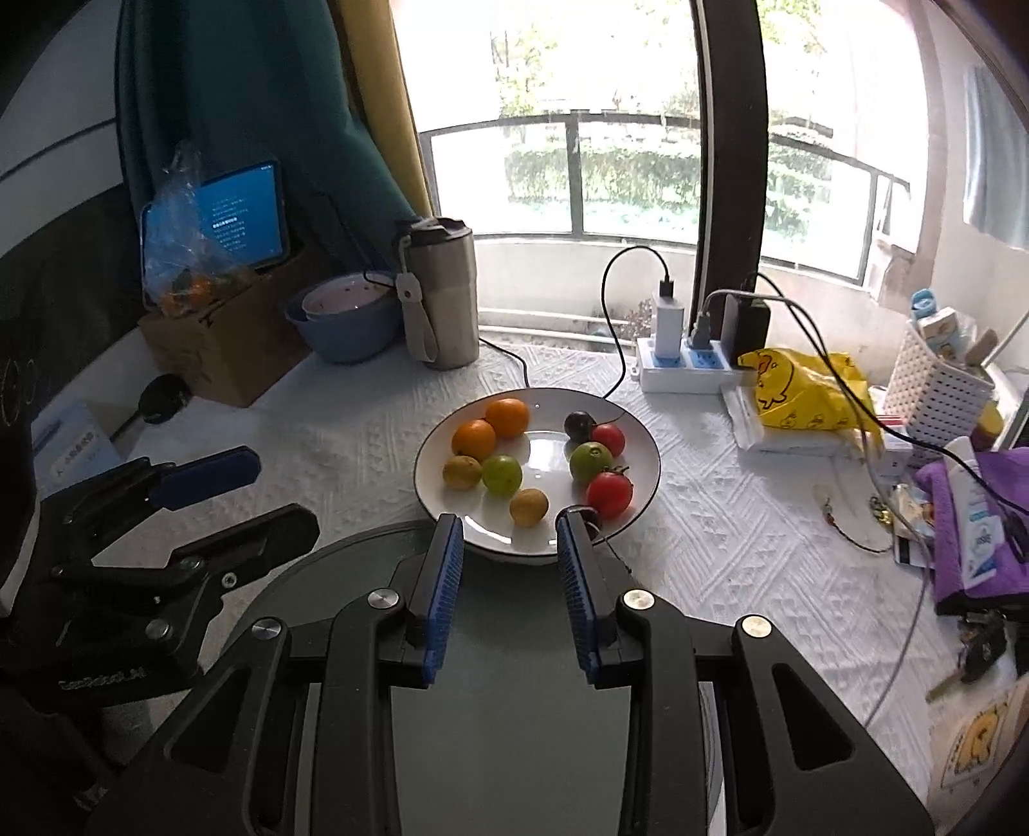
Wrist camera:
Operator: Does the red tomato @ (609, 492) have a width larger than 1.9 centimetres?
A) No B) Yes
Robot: B
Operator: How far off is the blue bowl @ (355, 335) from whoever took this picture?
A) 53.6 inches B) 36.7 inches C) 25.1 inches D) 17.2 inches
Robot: D
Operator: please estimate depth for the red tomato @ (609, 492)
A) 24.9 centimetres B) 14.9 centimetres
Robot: A
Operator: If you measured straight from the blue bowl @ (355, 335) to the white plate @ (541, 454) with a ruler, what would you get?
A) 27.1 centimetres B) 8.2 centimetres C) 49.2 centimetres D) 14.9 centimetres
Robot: A
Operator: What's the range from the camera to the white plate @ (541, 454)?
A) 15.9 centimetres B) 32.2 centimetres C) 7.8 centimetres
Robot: B
